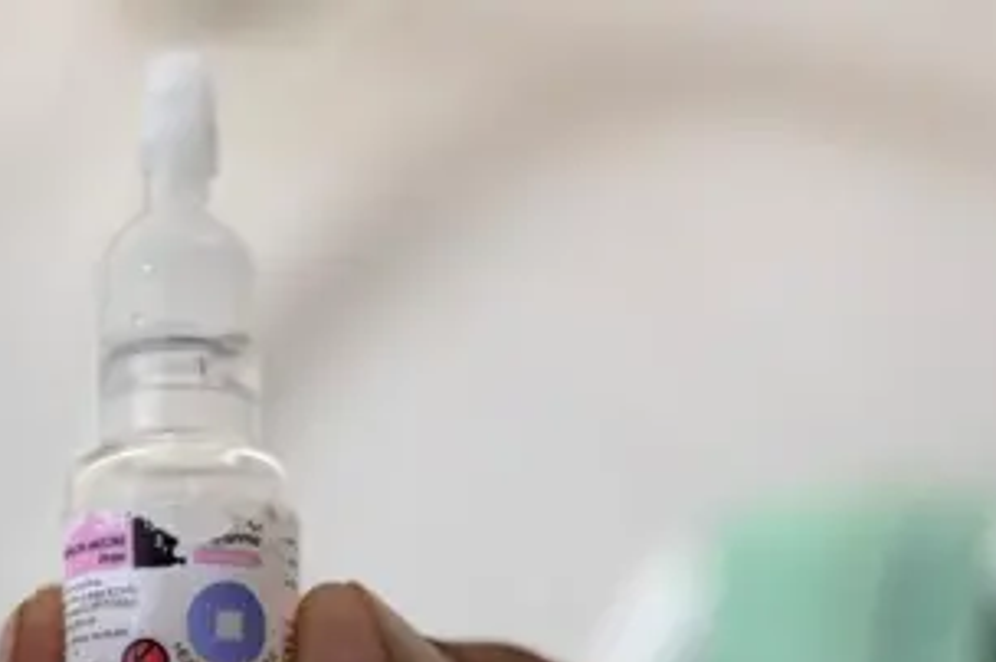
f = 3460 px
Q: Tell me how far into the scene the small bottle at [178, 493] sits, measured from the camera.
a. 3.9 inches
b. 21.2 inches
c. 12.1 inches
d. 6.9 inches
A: c. 12.1 inches
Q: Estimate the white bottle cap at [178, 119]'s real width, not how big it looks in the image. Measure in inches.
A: 0.3 inches
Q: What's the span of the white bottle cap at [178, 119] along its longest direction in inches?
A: 0.5 inches
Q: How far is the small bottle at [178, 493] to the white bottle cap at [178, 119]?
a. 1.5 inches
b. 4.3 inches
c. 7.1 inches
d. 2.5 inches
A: a. 1.5 inches
